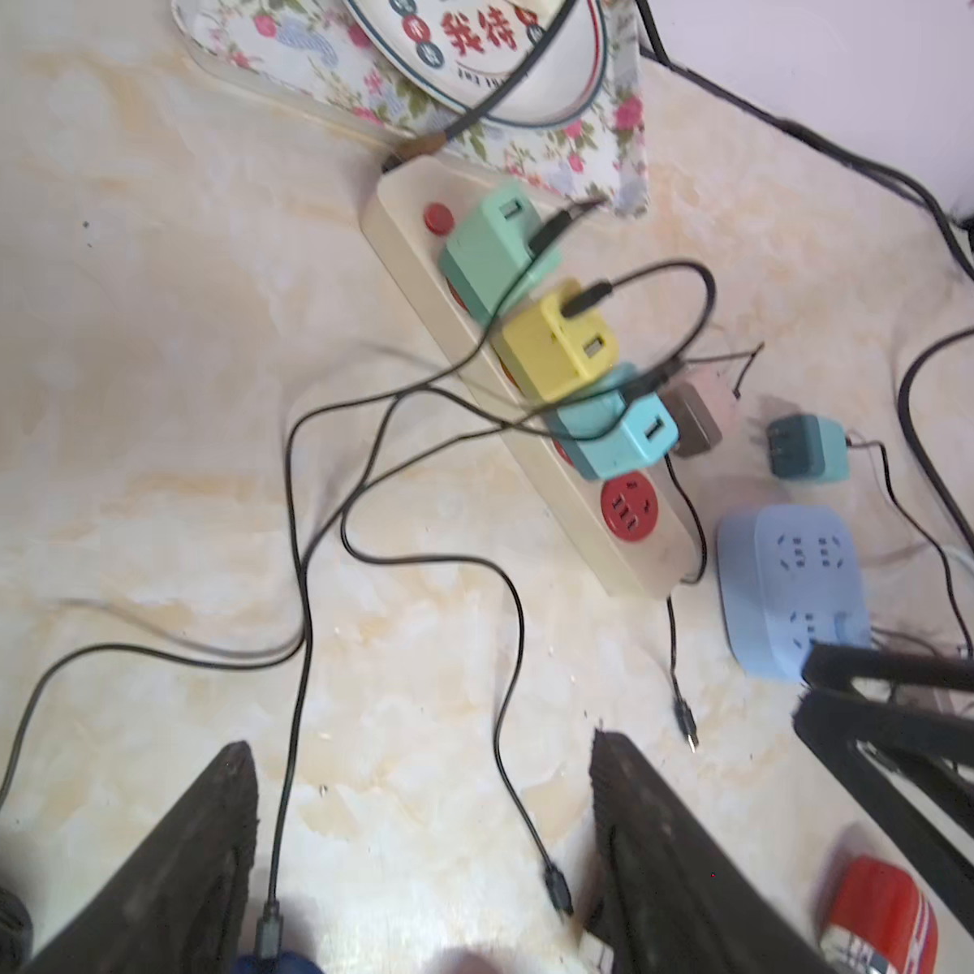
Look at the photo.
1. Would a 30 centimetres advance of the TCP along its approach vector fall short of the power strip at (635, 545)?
no
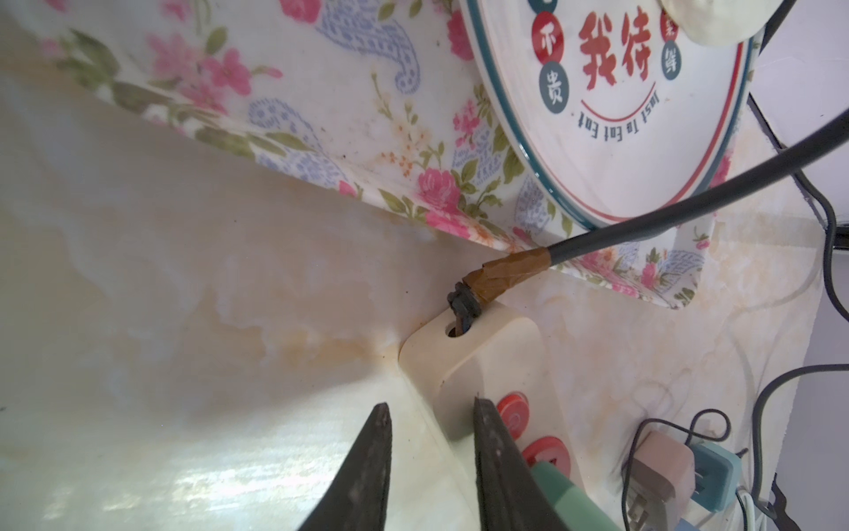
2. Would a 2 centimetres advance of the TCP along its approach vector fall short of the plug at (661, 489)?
yes
